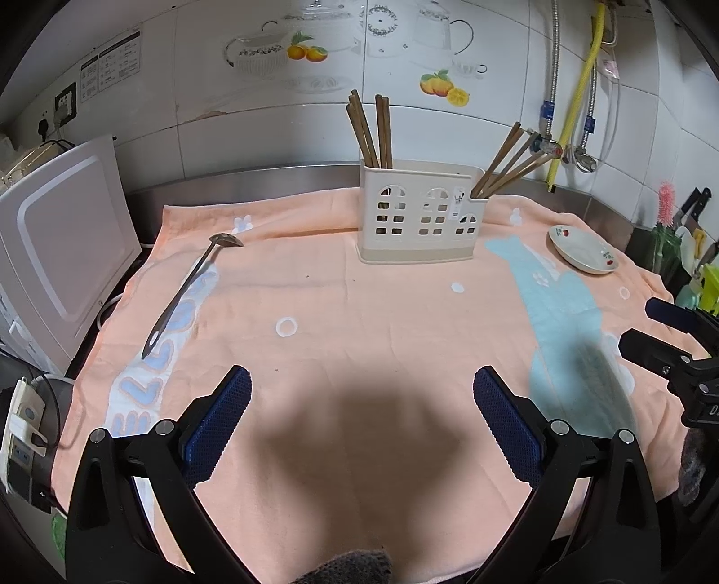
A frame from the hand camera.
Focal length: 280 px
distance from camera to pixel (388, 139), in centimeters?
28.0 cm.
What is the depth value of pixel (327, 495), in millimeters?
166 mm.
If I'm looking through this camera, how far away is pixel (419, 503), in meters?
0.162 m.
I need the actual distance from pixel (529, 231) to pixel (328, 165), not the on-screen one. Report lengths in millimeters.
446 mm.
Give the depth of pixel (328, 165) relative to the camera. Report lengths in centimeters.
42.7 cm.
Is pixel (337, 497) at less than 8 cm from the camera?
Nope.
